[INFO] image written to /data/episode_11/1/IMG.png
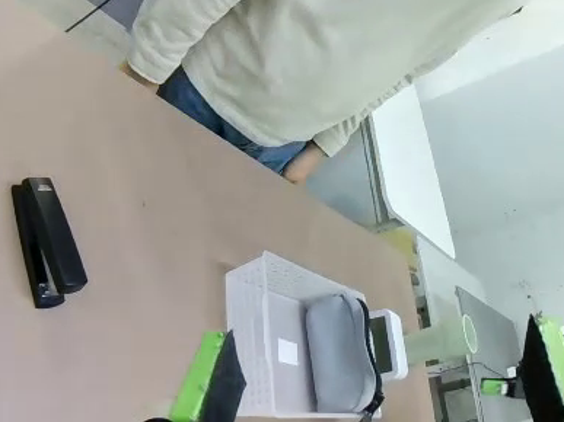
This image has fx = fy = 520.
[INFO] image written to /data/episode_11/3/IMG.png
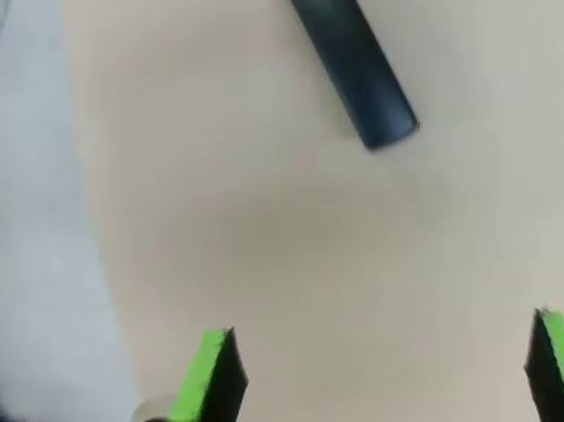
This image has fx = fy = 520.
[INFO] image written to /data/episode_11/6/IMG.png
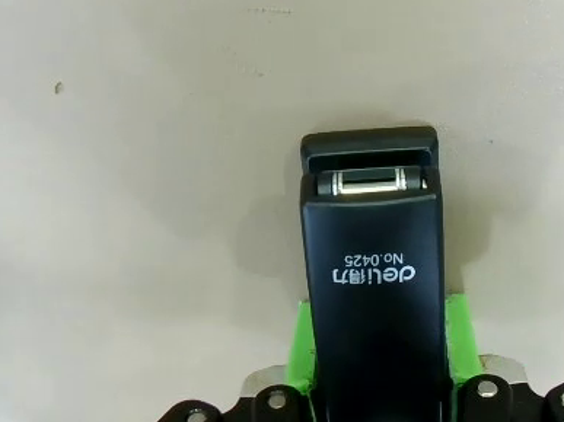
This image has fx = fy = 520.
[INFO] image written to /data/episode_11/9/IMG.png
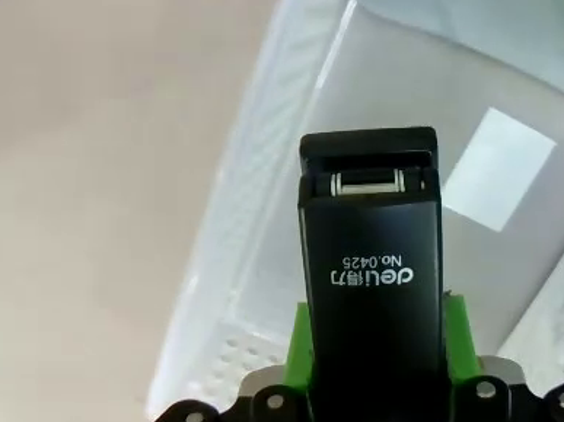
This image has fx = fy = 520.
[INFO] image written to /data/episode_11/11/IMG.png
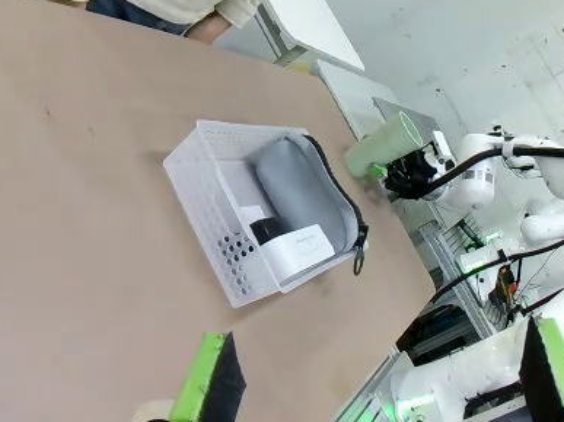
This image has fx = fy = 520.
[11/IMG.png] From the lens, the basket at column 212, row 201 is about 599 mm away.
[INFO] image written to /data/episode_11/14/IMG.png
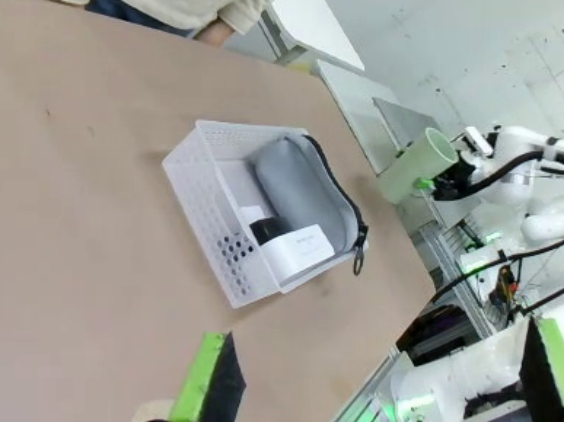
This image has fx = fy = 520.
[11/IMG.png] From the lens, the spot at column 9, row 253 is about 394 mm away.
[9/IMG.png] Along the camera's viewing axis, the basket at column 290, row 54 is 236 mm out.
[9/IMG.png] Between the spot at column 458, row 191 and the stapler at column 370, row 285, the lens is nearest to the stapler at column 370, row 285.
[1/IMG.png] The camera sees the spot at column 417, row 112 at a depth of 1964 mm.
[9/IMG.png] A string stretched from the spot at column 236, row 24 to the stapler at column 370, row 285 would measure 168 mm.
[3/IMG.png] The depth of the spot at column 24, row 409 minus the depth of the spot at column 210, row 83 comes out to 1239 mm.
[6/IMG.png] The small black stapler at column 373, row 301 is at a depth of 109 mm.
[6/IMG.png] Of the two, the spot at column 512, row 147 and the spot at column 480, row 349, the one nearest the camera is the spot at column 512, row 147.
